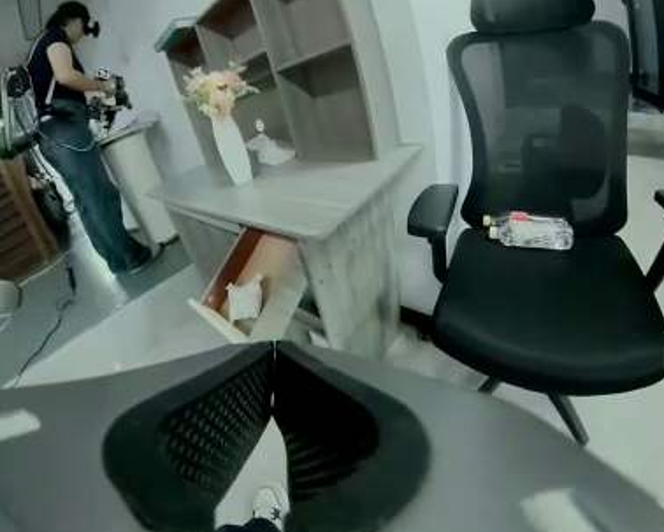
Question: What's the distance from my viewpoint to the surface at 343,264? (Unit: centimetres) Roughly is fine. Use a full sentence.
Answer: The camera sees the surface at 343,264 at a depth of 65 cm.

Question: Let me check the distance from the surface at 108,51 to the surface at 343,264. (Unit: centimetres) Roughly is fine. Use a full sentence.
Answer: The straight-line distance between the surface at 108,51 and the surface at 343,264 is 274 cm.

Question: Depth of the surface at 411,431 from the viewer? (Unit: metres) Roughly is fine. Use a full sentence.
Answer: From the lens, the surface at 411,431 is about 0.06 m away.

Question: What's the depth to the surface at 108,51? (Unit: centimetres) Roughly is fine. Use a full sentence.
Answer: The surface at 108,51 lies at roughly 131 cm from the camera.

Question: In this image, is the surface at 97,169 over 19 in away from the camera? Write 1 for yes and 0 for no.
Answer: 1

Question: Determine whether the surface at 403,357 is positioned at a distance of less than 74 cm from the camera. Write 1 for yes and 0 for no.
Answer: 0

